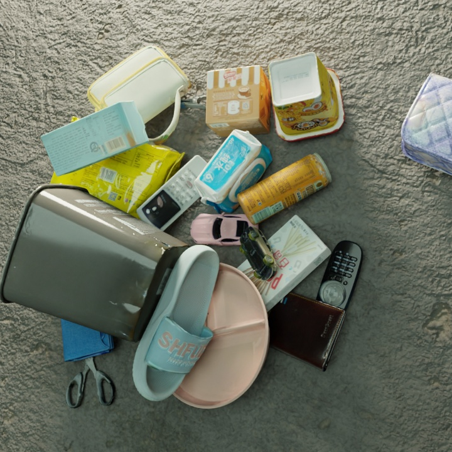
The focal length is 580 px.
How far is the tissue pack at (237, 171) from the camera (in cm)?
95.1
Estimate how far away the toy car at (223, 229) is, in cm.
97.0
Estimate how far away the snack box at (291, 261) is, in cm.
92.4
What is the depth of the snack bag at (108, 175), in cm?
104.1
